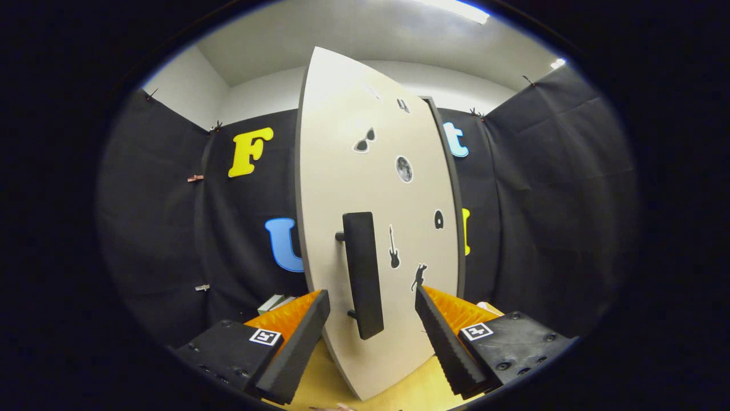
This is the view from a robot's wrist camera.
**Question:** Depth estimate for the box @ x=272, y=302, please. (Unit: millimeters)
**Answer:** Around 514 millimeters.

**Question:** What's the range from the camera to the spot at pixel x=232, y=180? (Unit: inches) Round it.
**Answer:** Around 30 inches.

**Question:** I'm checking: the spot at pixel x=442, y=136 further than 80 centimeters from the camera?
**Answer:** No.

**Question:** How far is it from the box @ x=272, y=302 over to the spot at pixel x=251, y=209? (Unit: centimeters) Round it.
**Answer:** Around 50 centimeters.

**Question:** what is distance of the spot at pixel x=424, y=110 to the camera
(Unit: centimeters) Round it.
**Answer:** Around 39 centimeters.

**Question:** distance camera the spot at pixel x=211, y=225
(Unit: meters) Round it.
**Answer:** Around 0.72 meters.

